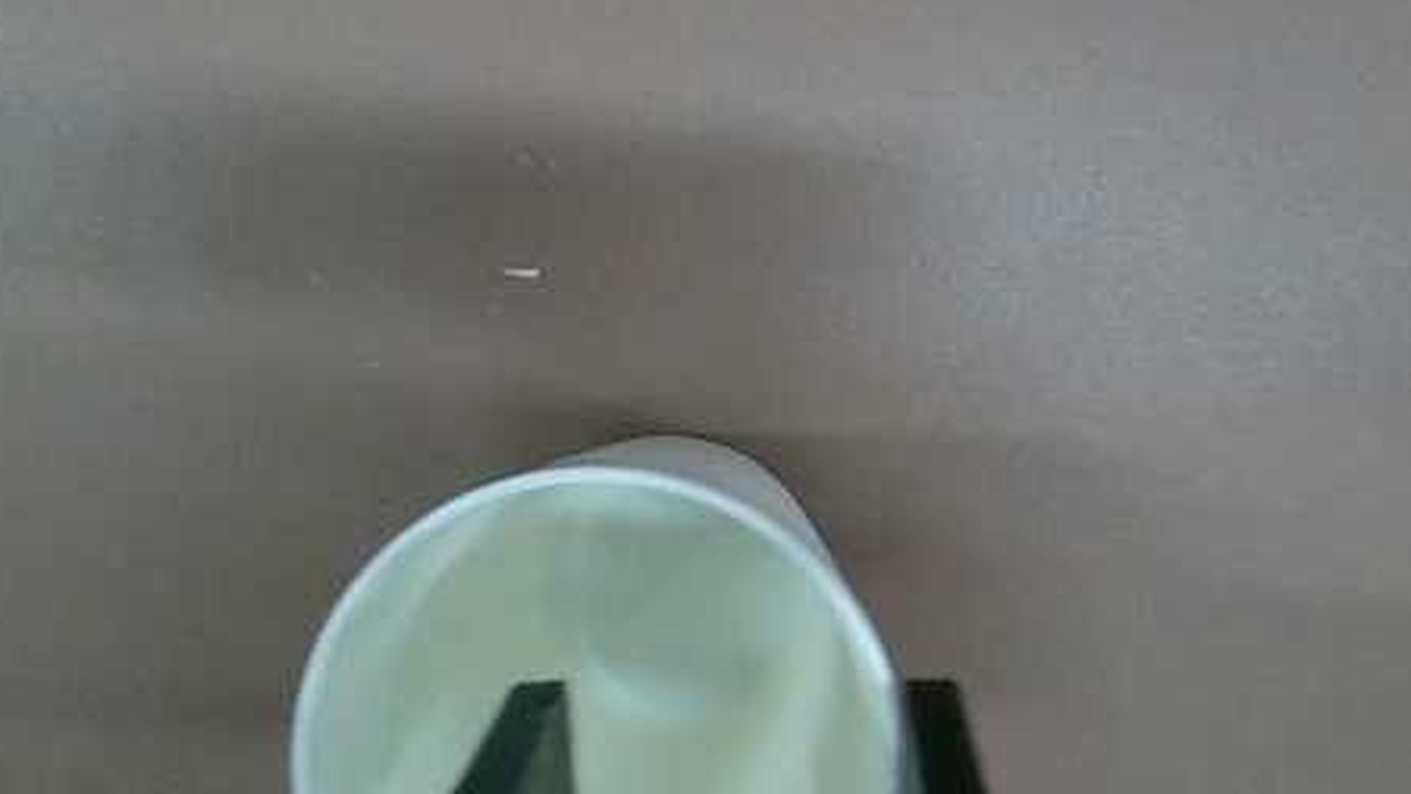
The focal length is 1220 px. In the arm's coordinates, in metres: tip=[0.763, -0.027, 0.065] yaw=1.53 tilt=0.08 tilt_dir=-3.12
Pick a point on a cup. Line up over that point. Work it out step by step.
Cup: pixel (603, 748)
Spot straight below the gripper: (754, 604)
Offset right in the image ≈ -0.025 m
Offset up in the image ≈ -0.020 m
Image right, in the arm's axes = (cos(yaw), sin(yaw)) = (cos(1.53), sin(1.53)) = (0.041, 0.999)
Image up, in the arm's axes = (-sin(yaw), cos(yaw)) = (-0.999, 0.041)
Move = offset right · image right + offset up · image up = -0.025 · (0.041, 0.999) + (-0.020) · (-0.999, 0.041) = (0.019, -0.026) m
Target = tip + move = (0.763, -0.027) + (0.019, -0.026) = (0.782, -0.053) m
Length of the move = √(0.019² + (-0.026)²) = 0.032 m
Lined up already (within 0.02 m)? 0.032 ≥ 0.02, so no
